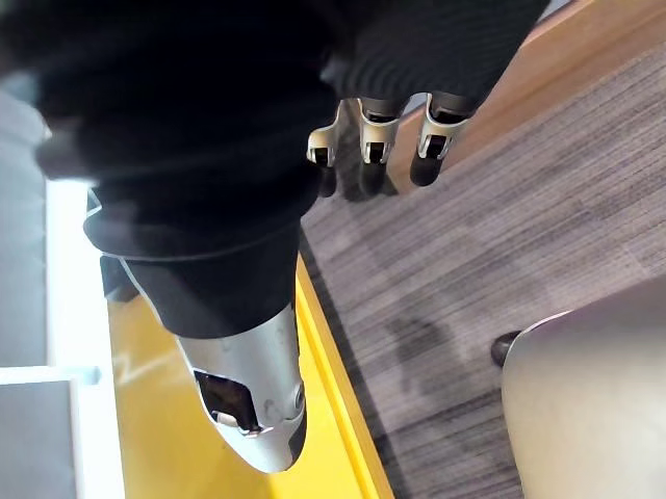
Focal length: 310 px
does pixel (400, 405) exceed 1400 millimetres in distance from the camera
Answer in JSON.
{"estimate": false}
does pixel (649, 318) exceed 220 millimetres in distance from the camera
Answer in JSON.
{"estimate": false}
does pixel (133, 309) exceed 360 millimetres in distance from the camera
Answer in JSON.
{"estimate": true}
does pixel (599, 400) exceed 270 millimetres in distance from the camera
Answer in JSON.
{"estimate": false}
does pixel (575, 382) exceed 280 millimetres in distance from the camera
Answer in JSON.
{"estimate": false}
